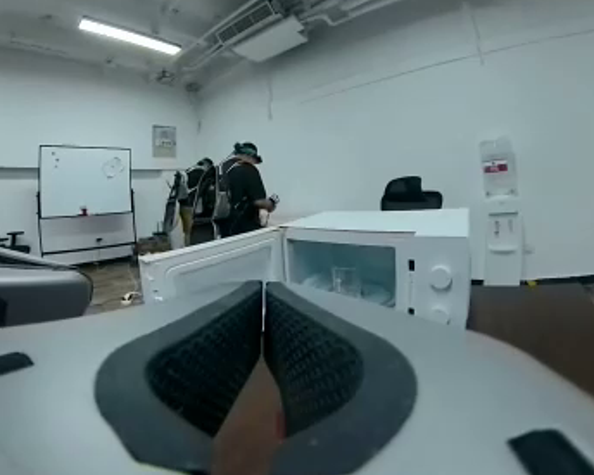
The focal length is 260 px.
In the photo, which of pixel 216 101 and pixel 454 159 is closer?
pixel 454 159

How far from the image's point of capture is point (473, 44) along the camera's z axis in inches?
69.61

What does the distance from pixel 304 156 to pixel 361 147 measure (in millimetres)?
749

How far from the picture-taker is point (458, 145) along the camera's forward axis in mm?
2128

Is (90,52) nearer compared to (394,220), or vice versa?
(394,220)

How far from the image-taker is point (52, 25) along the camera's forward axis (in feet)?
5.684

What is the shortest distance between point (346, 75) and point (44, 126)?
3.976m

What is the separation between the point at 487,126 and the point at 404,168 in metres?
0.865

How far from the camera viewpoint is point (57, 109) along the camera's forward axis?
2.376m

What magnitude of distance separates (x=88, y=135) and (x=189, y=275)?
3.818 meters

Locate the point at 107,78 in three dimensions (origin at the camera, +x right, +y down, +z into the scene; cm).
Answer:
(-283.6, -221.3, 279.2)

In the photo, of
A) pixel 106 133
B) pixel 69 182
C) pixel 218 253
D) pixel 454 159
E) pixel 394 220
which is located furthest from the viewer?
pixel 106 133

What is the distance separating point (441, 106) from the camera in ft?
6.958

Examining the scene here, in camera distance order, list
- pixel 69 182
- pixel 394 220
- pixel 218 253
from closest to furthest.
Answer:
pixel 218 253 < pixel 394 220 < pixel 69 182

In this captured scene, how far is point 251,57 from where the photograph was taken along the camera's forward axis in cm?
285.7

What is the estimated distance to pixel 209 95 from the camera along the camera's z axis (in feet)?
12.935

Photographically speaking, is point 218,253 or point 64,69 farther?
point 64,69

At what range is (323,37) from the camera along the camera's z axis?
2.572m

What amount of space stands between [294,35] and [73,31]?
302.6 cm

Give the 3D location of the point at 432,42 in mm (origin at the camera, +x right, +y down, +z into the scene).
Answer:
(1415, -1810, 1970)

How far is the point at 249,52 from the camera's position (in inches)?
106.89

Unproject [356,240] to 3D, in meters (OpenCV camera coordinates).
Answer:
(0.129, 0.010, 0.577)

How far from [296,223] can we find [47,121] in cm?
387.2
